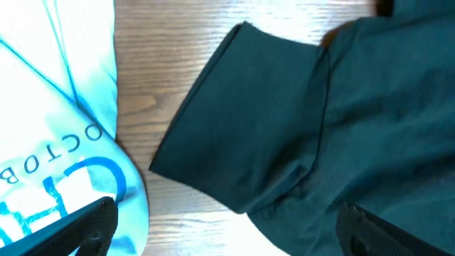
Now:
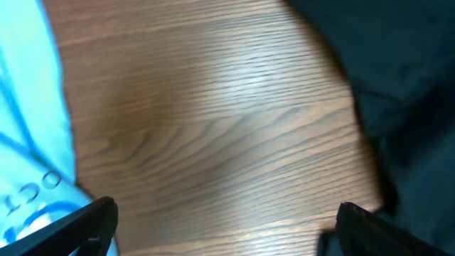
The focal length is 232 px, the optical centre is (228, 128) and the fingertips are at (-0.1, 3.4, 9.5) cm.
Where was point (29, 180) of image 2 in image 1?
[71, 132]
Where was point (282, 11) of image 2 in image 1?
out of view
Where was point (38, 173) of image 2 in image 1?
[81, 124]
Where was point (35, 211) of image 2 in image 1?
[74, 163]
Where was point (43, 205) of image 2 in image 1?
[82, 159]
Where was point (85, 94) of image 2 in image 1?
[135, 46]
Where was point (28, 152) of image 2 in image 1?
[72, 101]
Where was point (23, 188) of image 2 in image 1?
[65, 137]
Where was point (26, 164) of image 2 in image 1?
[70, 113]
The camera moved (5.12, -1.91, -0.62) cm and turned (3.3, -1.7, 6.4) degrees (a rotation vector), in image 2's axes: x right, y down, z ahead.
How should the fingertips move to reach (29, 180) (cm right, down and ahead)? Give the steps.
Same point in image 1: (71, 132)
Lens distortion: small
With the camera's turn undone = (71, 132) rotated by (-3.3, 1.7, -6.4) degrees = (82, 162)
Shift in x = 82 - 29 = 53 px
Pixels from centre = 82 - 228 = -146 px
Depth = (focal length * move right - pixels from centre * move ahead) / shift = (232 * 5.12 - (-146) * (-0.62)) / 53 = (1187.84 - 90.52) / 53 = 1097.32 / 53 = 20.7 cm
Right of the camera: about -18.0 cm
Down from the camera: about 4.8 cm
Offset = (right, down, depth) - fingertips = (-18.0, 4.8, 20.7) - (-0.1, 3.4, 9.5) = (-17.9, 1.4, 11.2) cm
Would the fingertips close on that exact spot? no
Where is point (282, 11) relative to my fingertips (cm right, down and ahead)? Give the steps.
Same point in image 1: out of view, so can't triangulate
Estimated depth: about 21.3 cm
Right of the camera: about 5.0 cm
Down from the camera: about -10.9 cm
Offset = (right, down, depth) - fingertips = (5.0, -10.9, 21.3) - (-0.1, 3.4, 9.5) = (5.1, -14.3, 11.8) cm
Would the fingertips close on that exact spot? no
